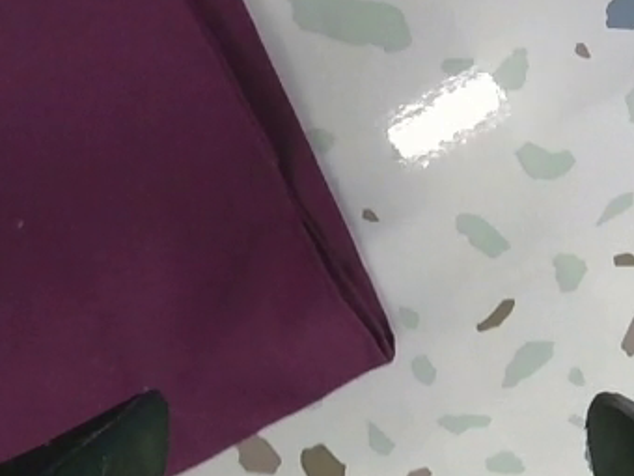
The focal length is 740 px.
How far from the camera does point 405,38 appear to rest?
0.631 ft

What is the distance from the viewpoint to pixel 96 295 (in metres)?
0.202

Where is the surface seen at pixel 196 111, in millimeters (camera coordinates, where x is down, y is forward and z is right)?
(-31, 190, -29)

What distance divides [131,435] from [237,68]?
0.097m

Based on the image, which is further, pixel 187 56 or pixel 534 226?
pixel 534 226

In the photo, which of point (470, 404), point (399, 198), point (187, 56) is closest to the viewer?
point (187, 56)

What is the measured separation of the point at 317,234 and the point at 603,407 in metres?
0.095

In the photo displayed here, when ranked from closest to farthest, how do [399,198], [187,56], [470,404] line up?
1. [187,56]
2. [399,198]
3. [470,404]

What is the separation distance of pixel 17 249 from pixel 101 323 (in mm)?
29

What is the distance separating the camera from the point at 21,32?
178 millimetres

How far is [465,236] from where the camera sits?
8.43 inches

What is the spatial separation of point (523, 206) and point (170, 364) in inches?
4.41

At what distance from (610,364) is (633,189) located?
0.062 metres

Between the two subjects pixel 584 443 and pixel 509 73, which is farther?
pixel 584 443

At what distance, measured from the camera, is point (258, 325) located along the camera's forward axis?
8.32 inches

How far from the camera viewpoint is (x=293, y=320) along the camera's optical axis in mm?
212

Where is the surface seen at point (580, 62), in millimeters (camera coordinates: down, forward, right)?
(-48, 201, 72)

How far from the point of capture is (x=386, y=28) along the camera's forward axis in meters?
0.191

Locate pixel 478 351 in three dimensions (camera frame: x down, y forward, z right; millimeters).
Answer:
(36, 229, 52)

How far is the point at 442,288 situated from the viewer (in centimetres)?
21.9

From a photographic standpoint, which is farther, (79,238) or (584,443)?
(584,443)

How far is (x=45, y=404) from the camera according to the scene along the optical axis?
211mm

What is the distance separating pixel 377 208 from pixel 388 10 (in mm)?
52
